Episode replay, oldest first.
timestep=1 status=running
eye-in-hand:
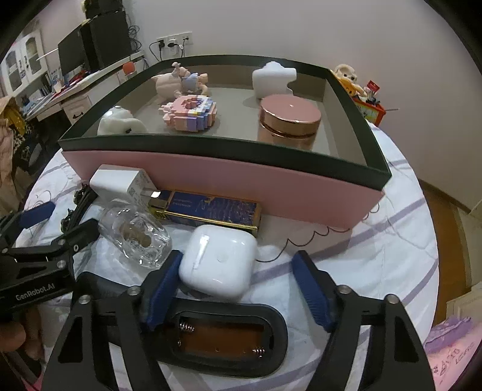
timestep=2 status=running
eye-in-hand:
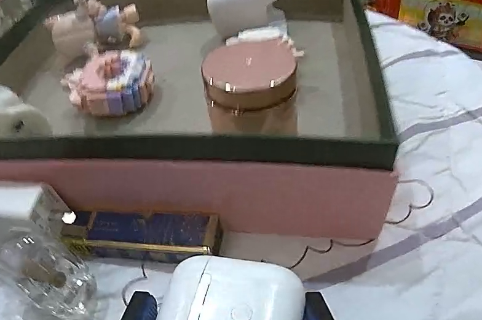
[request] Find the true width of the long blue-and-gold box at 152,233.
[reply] Approximately 2.2 cm.
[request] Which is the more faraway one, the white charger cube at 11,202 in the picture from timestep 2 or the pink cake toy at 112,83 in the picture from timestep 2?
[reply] The pink cake toy.
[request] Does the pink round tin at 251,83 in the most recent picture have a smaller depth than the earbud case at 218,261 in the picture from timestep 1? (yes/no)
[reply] No.
